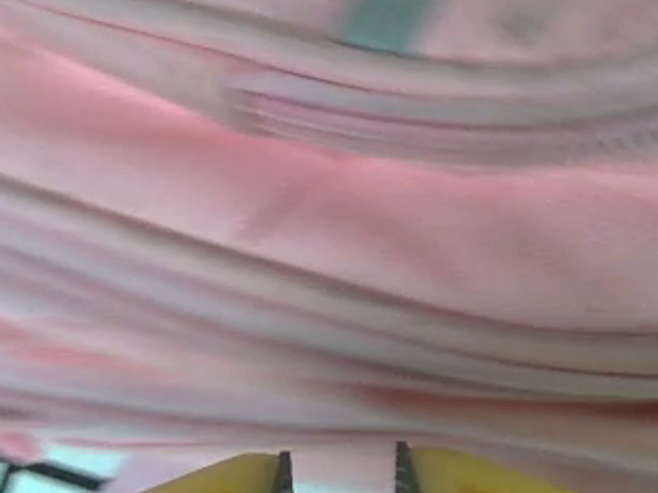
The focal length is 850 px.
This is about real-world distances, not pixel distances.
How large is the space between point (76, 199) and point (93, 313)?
0.063 feet

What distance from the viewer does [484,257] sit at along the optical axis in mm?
118

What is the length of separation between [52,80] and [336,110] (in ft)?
0.159

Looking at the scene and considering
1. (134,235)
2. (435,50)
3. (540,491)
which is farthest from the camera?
(134,235)

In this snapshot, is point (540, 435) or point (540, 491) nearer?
point (540, 491)

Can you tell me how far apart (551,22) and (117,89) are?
0.066 meters

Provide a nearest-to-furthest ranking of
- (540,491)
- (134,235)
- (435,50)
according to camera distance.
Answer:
(540,491)
(435,50)
(134,235)

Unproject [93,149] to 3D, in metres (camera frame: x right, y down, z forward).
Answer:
(-0.036, -0.015, 0.129)

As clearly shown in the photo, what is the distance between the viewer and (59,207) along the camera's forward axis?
0.427 ft

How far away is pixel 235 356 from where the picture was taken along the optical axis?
0.132 meters

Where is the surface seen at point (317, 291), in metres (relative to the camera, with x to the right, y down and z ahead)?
(-0.002, 0.006, 0.123)

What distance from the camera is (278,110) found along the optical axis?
0.385 feet

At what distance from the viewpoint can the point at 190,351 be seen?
13.4 cm

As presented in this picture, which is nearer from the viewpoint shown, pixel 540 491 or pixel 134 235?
pixel 540 491

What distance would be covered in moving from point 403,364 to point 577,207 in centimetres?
3.3

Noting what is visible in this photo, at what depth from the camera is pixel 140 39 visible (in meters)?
0.120

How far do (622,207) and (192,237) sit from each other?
6.1cm

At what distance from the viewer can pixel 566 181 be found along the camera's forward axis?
0.116 metres

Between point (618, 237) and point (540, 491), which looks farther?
point (618, 237)

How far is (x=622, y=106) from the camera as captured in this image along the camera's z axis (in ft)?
0.343

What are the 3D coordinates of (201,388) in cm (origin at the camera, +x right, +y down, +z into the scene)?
(-2.0, 2.2, 13.8)

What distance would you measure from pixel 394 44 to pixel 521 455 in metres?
0.064

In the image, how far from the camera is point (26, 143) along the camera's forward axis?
0.131m
